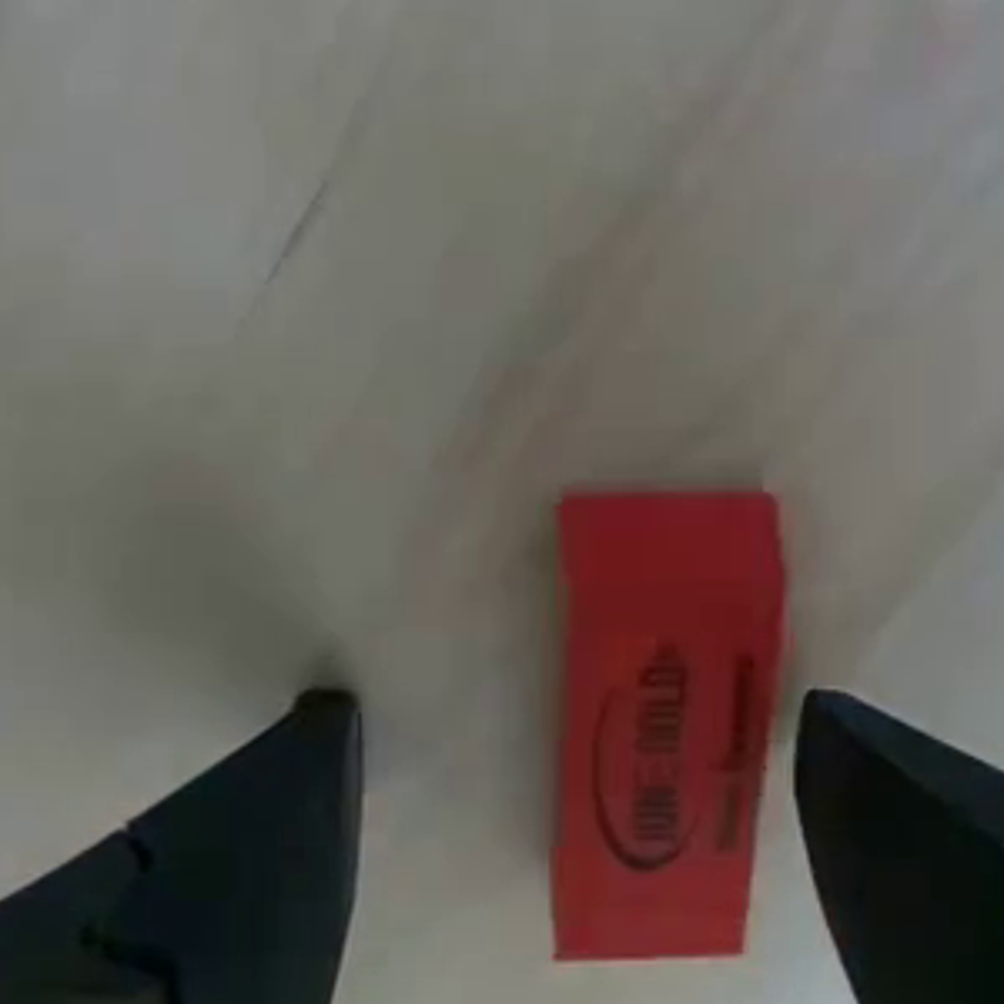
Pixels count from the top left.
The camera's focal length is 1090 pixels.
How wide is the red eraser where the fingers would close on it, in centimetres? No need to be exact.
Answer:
2 centimetres
